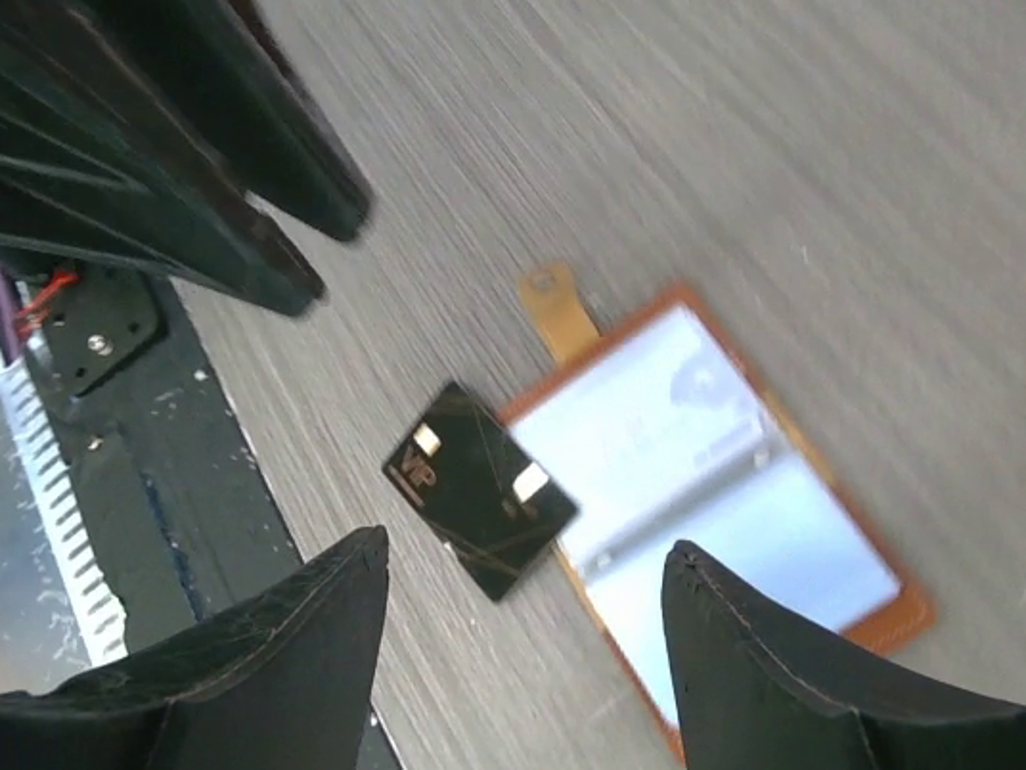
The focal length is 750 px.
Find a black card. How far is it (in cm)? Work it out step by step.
Pixel: (462, 470)
Opposite edges: (433, 528), (521, 448)
Apparent size = √((521 − 433)² + (528 − 448)²) = 119 px
True size ≈ 5.2 cm
Distance = focal length × true size ÷ apparent size = 750 × 5.2 ÷ 119 = 32.8 cm
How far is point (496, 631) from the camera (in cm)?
30.5
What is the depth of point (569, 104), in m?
0.338
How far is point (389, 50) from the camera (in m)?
0.378
